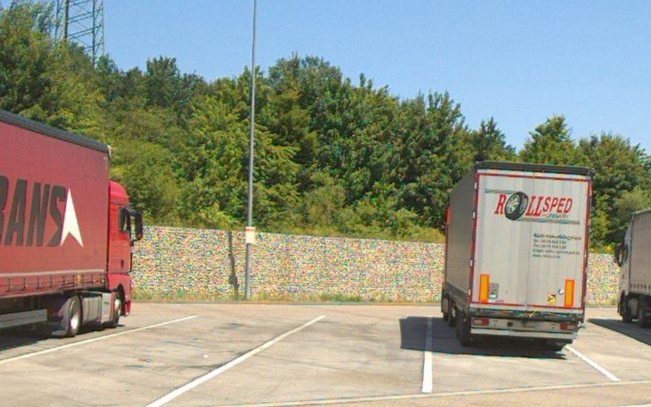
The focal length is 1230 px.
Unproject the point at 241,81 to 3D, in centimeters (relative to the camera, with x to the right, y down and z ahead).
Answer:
(-378, -524, 5719)

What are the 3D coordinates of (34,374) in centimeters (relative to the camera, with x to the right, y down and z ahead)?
(-441, 249, 1919)

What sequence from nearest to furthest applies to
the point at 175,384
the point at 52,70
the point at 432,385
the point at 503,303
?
the point at 175,384 < the point at 432,385 < the point at 503,303 < the point at 52,70

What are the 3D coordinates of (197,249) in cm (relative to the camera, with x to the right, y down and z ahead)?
(-490, 172, 4798)

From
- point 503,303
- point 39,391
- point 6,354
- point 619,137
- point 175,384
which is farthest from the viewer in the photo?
point 619,137

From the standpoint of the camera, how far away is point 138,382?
18464 mm

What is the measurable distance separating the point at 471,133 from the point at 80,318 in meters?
39.4

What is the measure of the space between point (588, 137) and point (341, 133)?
2111cm

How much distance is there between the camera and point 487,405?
16488mm

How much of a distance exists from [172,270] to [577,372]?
26.2 m

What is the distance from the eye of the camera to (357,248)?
53.2 meters

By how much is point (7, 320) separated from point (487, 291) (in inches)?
388

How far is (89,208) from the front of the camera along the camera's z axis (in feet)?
89.5

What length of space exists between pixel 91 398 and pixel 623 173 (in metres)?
57.6

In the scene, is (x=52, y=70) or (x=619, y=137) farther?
(x=619, y=137)

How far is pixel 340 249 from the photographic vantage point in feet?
172

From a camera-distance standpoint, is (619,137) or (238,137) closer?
(238,137)

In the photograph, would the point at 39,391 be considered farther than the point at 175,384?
No

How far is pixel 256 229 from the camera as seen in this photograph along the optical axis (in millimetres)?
48459

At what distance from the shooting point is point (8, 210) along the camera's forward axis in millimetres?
22178

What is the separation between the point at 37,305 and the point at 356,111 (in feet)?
110

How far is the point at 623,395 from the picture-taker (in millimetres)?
18326

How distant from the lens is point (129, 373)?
65.1 feet
